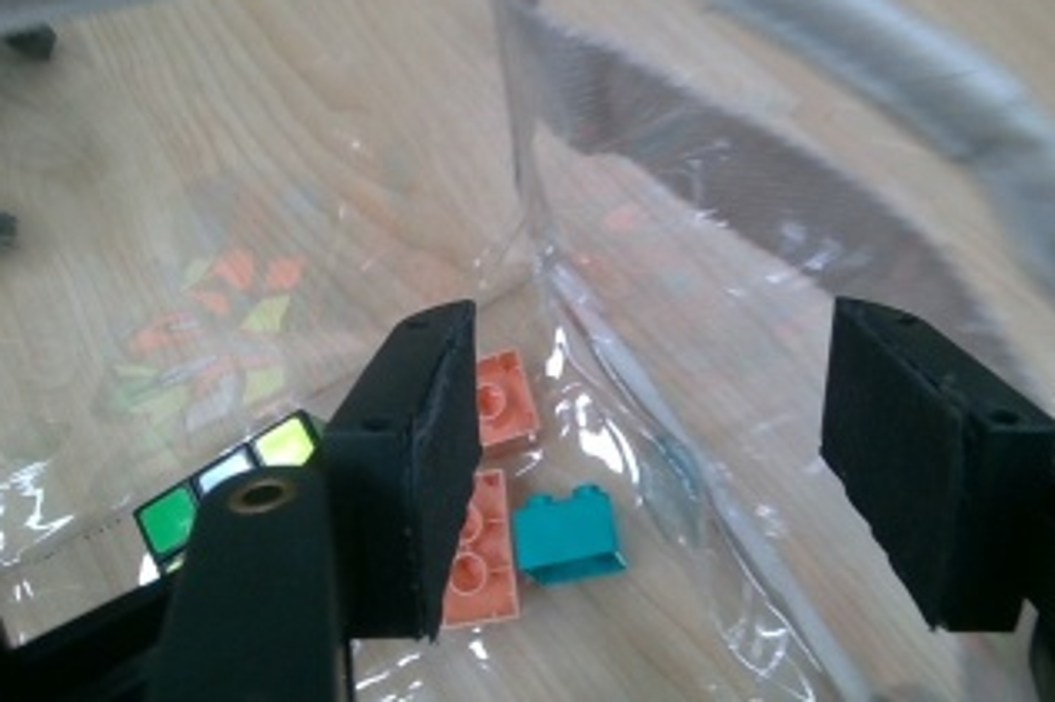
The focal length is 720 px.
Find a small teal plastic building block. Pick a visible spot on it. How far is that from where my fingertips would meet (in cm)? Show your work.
Where the fingertips would meet: at (647, 359), depth: about 11.2 cm
Small teal plastic building block: at (564, 527), depth: about 22.6 cm
Ahead = object depth - fingertip depth = 22.6 - 11.2 = 11.4 cm
Right of the fingertips: about -1.7 cm
Down from the fingertips: about 6.1 cm
Total distance = sqrt(ahead^2 + right^2 + down^2) = sqrt(11.4^2 + (-1.7)^2 + 6.1^2) = 13.0 cm
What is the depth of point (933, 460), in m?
0.076
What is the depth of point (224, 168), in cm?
30.9
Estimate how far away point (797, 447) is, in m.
0.267
